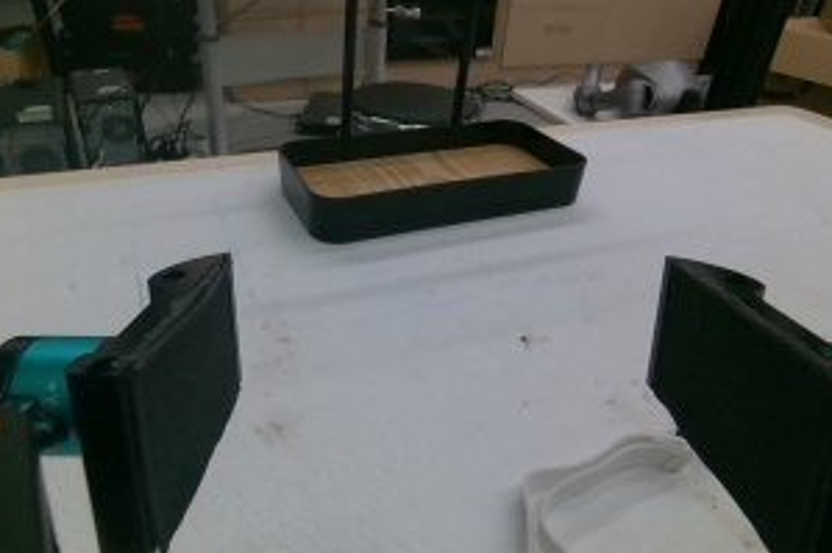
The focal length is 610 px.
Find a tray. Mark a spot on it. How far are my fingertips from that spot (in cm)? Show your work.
Where the fingertips would meet: pixel (438, 304), depth ≈ 11.4 cm
Tray: pixel (388, 193), depth ≈ 35.5 cm
Forward = object depth - fingertip depth = 35.5 - 11.4 = 24.1 cm
Right of the fingertips ≈ -0.9 cm
Down from the fingertips ≈ -4.9 cm
Total distance = √(forward² + right² + down²) = √(24.1² + (-0.9)² + (-4.9)²) = 24.6 cm
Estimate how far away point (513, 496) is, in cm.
21.6
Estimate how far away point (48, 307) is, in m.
0.296
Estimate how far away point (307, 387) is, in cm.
25.7
